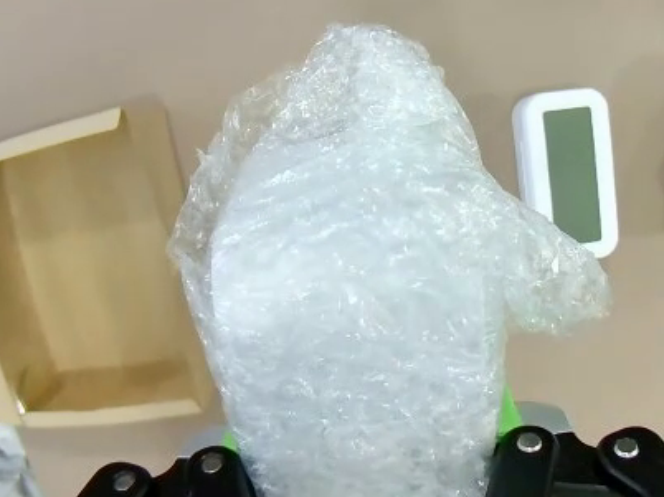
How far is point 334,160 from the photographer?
0.105 metres

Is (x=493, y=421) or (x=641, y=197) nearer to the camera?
(x=493, y=421)

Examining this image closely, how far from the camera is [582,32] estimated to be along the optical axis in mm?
456

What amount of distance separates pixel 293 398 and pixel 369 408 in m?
0.013

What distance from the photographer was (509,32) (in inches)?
18.20

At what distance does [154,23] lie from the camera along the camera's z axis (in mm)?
484

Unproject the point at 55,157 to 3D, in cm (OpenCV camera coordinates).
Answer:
(-25.7, -8.0, 51.2)

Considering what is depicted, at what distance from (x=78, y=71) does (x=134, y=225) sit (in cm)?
15.0

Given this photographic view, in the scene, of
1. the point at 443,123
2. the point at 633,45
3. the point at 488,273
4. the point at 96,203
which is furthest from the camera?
the point at 96,203

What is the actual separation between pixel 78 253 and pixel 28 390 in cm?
13.8

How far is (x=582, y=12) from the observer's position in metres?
0.452

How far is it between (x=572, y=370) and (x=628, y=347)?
5.9cm

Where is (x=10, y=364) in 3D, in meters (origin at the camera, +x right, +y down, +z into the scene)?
(-0.291, 0.108, 0.485)

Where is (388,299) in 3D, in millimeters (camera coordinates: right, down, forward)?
(9, 8, 96)

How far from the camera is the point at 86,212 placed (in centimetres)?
52.1

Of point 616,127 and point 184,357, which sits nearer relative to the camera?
point 616,127

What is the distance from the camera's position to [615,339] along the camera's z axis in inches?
20.20

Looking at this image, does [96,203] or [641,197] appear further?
[96,203]

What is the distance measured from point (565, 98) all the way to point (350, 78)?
14.00 inches

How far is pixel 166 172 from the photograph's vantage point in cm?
47.7

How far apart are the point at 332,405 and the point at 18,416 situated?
491 mm

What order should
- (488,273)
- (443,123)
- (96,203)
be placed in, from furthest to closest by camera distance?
(96,203)
(443,123)
(488,273)

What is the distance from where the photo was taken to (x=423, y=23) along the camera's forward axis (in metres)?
0.467
